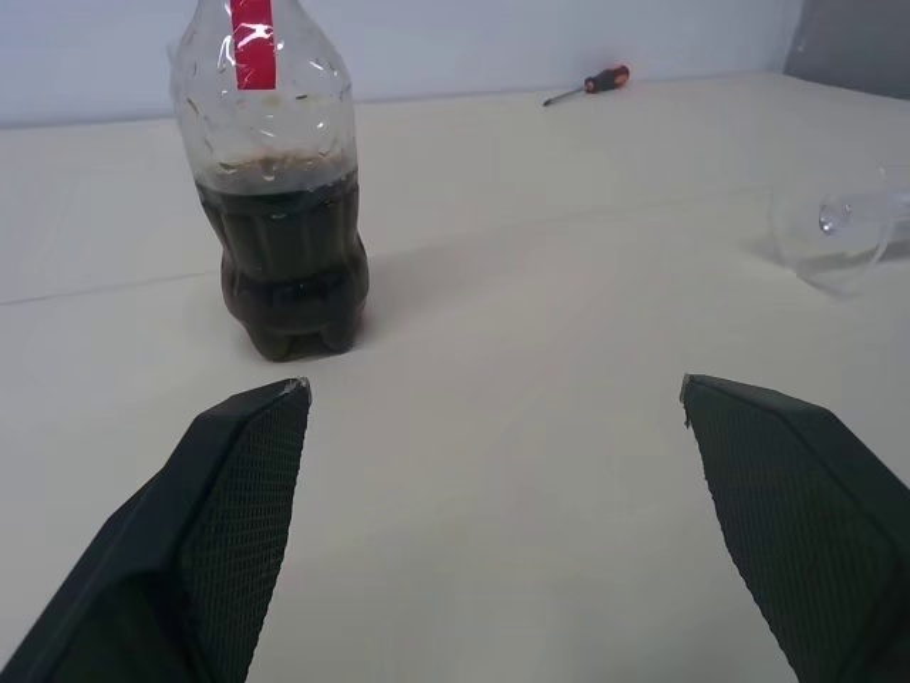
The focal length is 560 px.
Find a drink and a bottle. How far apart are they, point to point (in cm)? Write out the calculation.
Drink: at (282, 212), depth ≈ 20.1 cm
Bottle: at (260, 84), depth ≈ 18.7 cm
Offset across the image ≈ 4.0 cm
Depth offset = 20.1 - 18.7 = 1.4 cm
Straight-line distance = sqrt(offset across the image^2 + depth offset^2) = sqrt(4.0^2 + 1.4^2) = 4.2 cm
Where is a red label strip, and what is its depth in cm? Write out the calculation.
Pixel: (250, 46)
Edges: (235, 46), (274, 42)
Size in the image = sqrt((274 - 235)^2 + (46 - 42)^2) = 39 px
Actual size ≈ 1.3 cm
Depth = focal length * actual size / size in the image = 560 * 1.3 / 39 = 18.7 cm
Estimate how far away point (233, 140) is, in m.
0.191
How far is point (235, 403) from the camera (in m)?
0.083
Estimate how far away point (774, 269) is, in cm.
29.6
